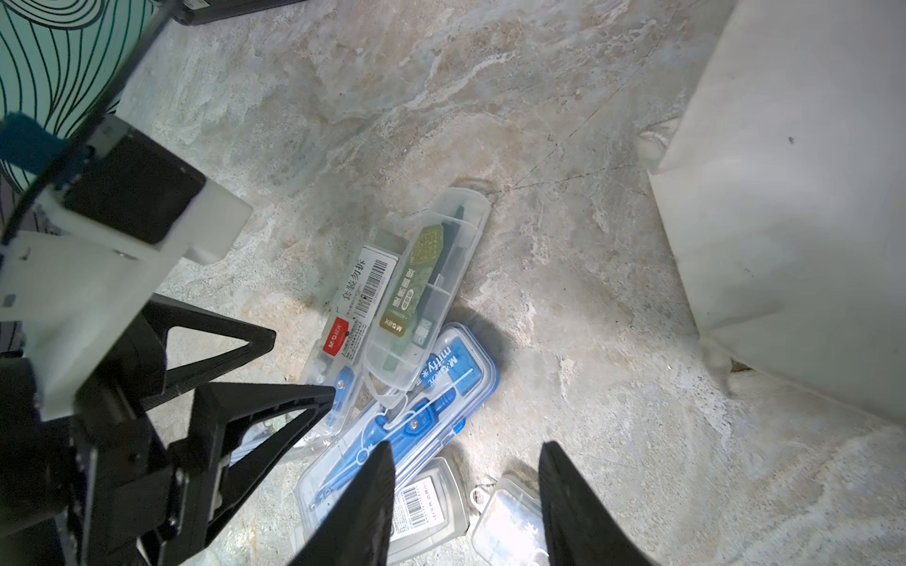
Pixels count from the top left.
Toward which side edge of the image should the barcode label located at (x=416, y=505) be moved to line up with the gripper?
right

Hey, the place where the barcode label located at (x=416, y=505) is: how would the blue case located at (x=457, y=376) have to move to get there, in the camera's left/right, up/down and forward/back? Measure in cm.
left 2.6 centimeters, down 7.6 centimeters, forward 0.2 centimeters

